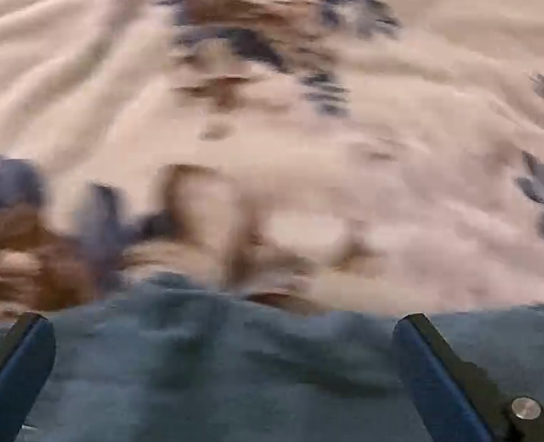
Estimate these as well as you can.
How much distance separates the camera from point (x=349, y=144), in centimeters? Number only. Answer: 26.9
If I'm looking through this camera, how far away is point (x=196, y=166), in centimeters? Number only. Answer: 24.9
Point to the floral bedspread. Answer: (x=148, y=30)
